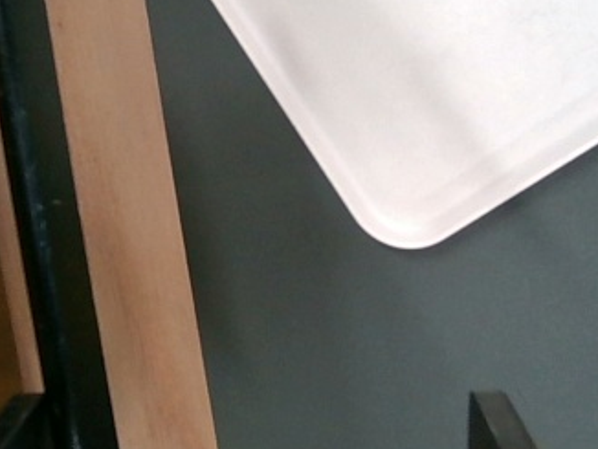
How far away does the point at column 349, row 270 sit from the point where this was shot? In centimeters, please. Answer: 40.2
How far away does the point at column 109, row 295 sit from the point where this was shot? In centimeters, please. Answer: 18.5
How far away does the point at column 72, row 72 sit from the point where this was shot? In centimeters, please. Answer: 18.3
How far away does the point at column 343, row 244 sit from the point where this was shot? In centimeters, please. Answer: 39.9
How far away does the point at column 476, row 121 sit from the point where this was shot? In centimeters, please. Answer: 35.8
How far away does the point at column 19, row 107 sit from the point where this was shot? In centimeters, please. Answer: 13.4
